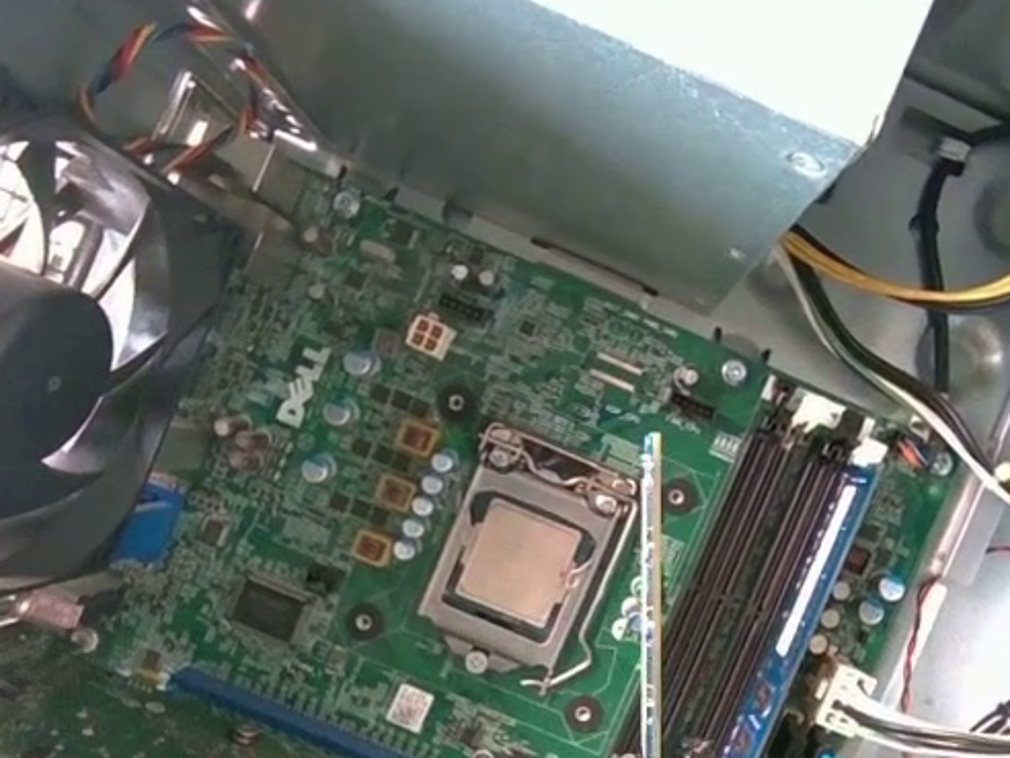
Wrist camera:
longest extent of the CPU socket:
2.8 in
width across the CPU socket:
2.0 in
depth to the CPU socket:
9.9 in
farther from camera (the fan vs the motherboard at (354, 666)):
The motherboard
